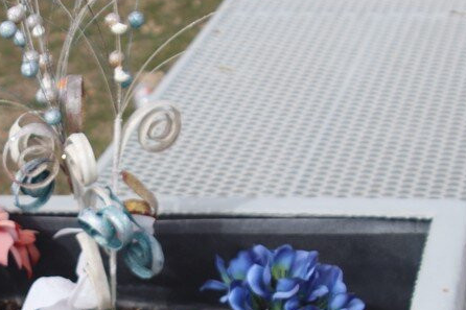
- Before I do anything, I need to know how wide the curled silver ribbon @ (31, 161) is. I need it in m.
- Around 0.059 m across.
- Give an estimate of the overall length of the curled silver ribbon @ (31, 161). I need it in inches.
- Around 4.1 in, longest side.
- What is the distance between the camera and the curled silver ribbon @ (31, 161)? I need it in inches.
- Approximately 74.8 in.
